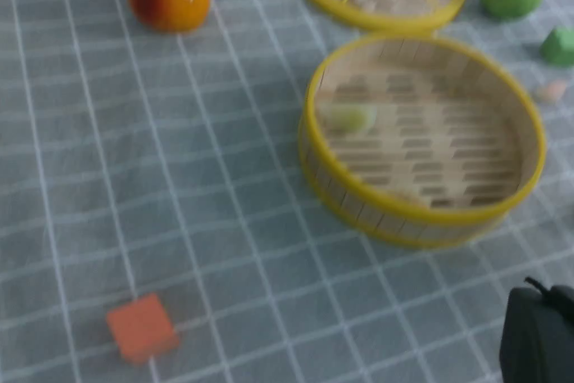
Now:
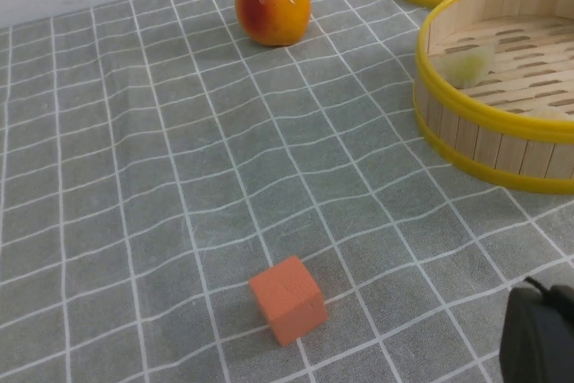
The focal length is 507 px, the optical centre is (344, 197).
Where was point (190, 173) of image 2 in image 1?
[57, 171]
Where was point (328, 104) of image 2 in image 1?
[214, 115]
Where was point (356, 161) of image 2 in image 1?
[233, 186]
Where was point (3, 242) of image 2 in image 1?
out of view
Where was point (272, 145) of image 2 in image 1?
[148, 154]
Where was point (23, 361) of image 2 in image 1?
out of view
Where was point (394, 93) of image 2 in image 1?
[284, 113]
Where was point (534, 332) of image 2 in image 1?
on the gripper
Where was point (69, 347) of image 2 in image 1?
out of view
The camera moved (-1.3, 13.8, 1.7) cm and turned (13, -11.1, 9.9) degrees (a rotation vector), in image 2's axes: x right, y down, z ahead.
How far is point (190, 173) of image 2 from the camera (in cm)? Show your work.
Same point in image 1: (57, 171)
Lens distortion: small
Corrected for the turn = (57, 171) rotated by (-13, 11.1, -9.9) degrees = (180, 323)
Shift in y = 323 − 173 = 150 px
Pixels from centre = 323 − 197 = 126 px
Depth = (focal length × move down − pixels from centre × move ahead) / shift = (507 × 13.8 − 126 × 1.7) / 150 = (6996.6 − 214.2) / 150 = 6782.4 / 150 = 45.2 cm
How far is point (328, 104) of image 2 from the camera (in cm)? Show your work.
Same point in image 1: (214, 115)
Lens distortion: small
Corrected for the turn = (214, 115) rotated by (-13, 11.1, -9.9) degrees = (314, 246)
Shift in y = 246 − 104 = 142 px
Pixels from centre = 246 − 197 = 49 px
Depth = (focal length × move down − pixels from centre × move ahead) / shift = (507 × 13.8 − 49 × 1.7) / 142 = (6996.6 − 83.3) / 142 = 6913.3 / 142 = 48.7 cm
